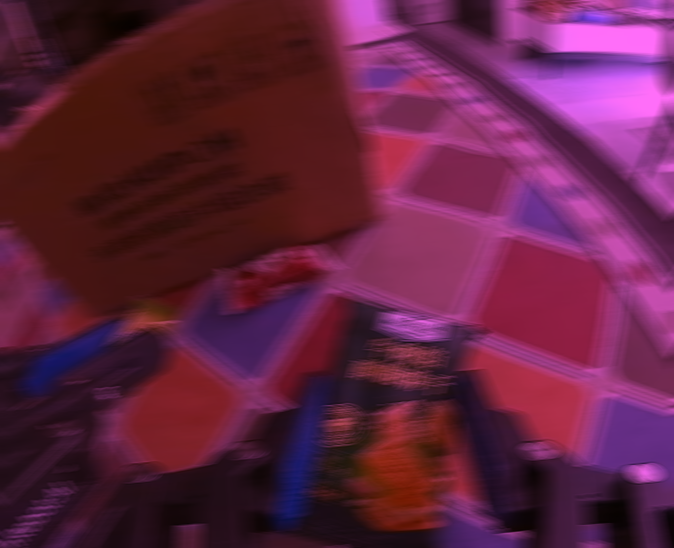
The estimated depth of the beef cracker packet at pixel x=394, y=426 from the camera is 103 millimetres.
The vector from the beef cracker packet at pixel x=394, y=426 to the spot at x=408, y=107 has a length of 296 millimetres.
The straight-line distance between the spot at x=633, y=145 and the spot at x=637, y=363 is 1765 millimetres.
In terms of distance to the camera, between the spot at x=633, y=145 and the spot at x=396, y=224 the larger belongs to the spot at x=633, y=145.
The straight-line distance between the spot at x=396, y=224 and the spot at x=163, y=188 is 137 millimetres.
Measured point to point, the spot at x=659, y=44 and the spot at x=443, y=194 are 2932 millimetres apart.
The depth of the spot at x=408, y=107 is 316 millimetres.
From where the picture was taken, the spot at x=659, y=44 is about 1460 millimetres away.
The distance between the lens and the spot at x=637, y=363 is 130 millimetres.
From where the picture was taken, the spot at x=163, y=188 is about 175 millimetres away.
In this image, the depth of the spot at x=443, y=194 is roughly 231 millimetres.
